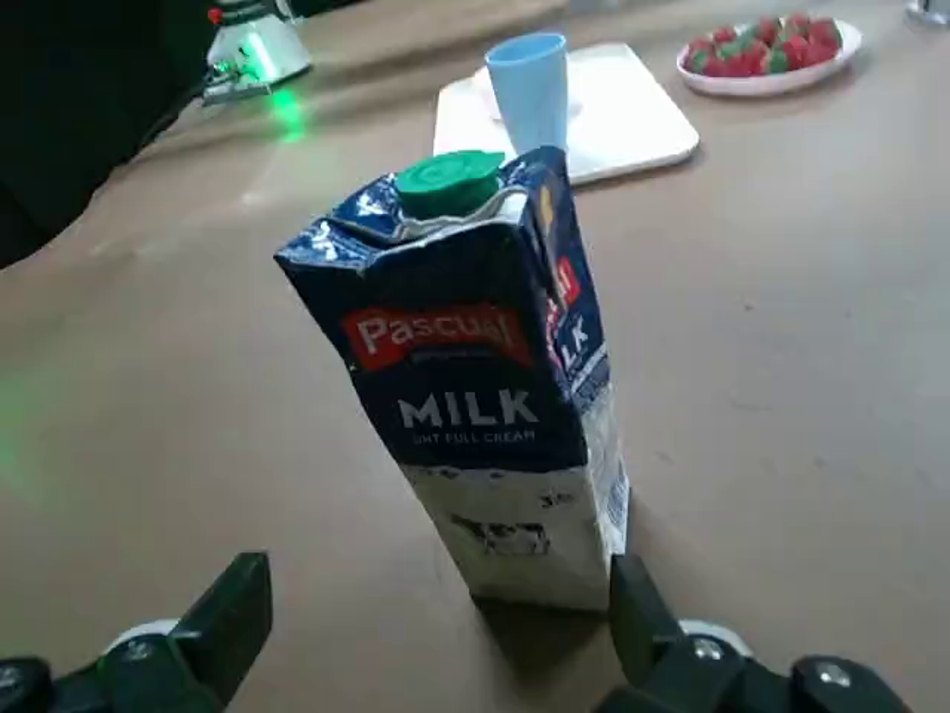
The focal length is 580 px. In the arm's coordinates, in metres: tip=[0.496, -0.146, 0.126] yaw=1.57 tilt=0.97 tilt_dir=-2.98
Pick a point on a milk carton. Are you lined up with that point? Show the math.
Milk carton: at (475, 386)
Spot straight below the gripper: (526, 706)
Error right in the image ≈ 0.013 m, after correcting for the viewing angle (in raw pixels, the point is left of the landing spot)
Error up in the image ≈ 0.044 m
Image right, in the arm's axes = (cos(yaw), sin(yaw)) = (cos(1.57), sin(1.57)) = (0.001, 1.000)
Image up, in the arm's axes = (-sin(yaw), cos(yaw)) = (-1.000, 0.001)
Move = error right × image right + error up × image up = 0.013 × (0.001, 1.000) + 0.044 × (-1.000, 0.001) = (-0.044, 0.013) m
New position = tip + move = (0.496, -0.146) + (-0.044, 0.013) = (0.452, -0.133) m
Length of the move = √((-0.044)² + 0.013²) = 0.046 m
Lined up (within 0.02 m)? 0.046 ≥ 0.02, so no
